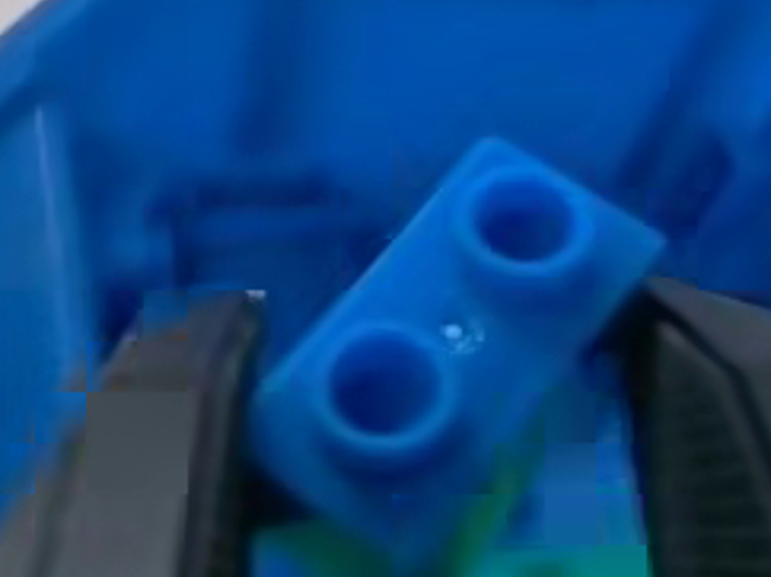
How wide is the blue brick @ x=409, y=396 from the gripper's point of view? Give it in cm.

1.6

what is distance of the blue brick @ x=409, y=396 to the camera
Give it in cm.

8.8

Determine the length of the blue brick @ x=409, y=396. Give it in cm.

3.1

